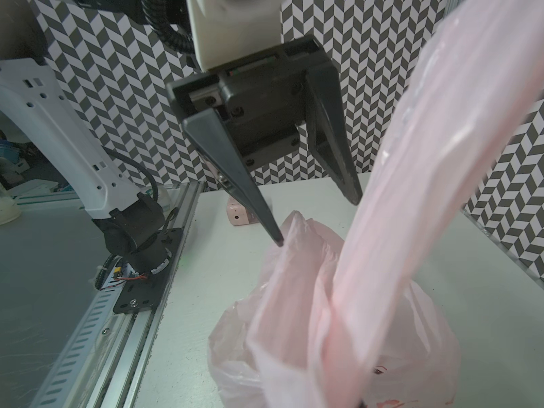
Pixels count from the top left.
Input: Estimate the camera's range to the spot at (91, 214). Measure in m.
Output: Somewhere near 0.420 meters.
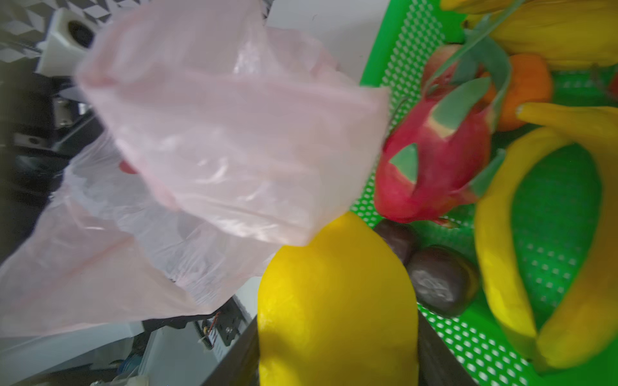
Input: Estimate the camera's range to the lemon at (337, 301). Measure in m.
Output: Somewhere near 0.068 meters.
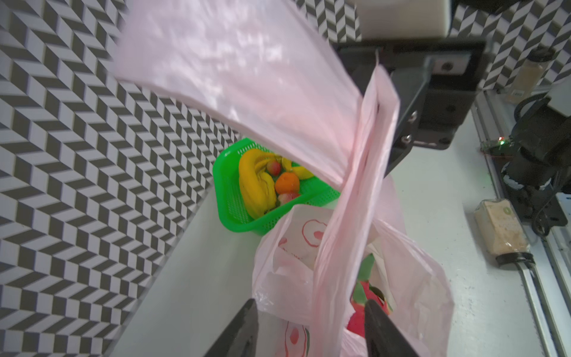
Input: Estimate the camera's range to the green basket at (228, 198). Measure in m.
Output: Somewhere near 0.442 meters.
